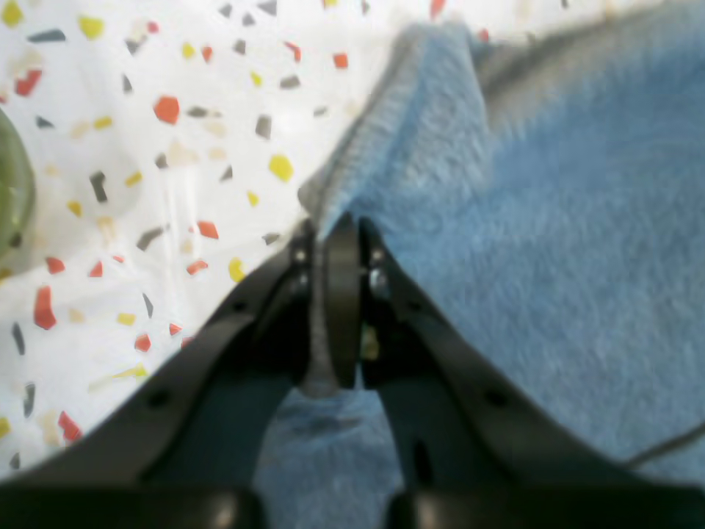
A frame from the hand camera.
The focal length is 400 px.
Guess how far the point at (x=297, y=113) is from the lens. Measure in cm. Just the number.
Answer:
19.7
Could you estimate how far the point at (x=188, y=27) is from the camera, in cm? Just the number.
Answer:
19.0
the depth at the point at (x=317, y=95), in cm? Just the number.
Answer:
19.7
